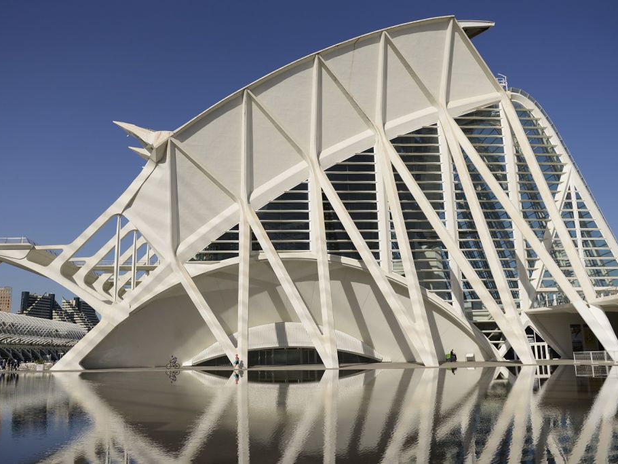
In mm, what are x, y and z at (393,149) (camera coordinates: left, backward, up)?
(-4880, -31903, 4804)

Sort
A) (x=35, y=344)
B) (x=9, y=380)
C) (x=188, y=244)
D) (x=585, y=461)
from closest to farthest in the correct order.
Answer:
(x=585, y=461) < (x=9, y=380) < (x=188, y=244) < (x=35, y=344)

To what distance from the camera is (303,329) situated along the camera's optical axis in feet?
110

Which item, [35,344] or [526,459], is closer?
[526,459]

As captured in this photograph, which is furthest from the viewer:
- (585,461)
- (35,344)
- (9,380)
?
(35,344)

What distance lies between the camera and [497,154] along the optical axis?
118 ft

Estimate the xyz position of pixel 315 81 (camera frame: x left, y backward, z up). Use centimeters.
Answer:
(-40, -3288, 897)

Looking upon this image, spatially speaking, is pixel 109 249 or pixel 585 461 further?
pixel 109 249

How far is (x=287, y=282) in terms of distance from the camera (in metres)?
29.1

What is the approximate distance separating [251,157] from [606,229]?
891 inches

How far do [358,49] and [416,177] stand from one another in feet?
28.9

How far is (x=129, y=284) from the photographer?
47.8m

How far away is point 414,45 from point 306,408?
27671 mm

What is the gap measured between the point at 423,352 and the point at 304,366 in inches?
284

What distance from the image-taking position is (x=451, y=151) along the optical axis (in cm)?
3150

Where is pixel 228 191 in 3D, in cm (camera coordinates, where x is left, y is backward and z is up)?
(482, -3275, 243)

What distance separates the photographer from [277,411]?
1169 cm

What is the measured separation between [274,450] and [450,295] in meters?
27.3

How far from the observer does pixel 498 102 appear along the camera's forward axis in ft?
119

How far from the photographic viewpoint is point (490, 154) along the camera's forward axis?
1420 inches

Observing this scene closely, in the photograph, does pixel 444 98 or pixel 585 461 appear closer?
pixel 585 461

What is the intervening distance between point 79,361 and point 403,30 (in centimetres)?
2683

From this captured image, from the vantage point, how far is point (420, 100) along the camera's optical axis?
1380 inches
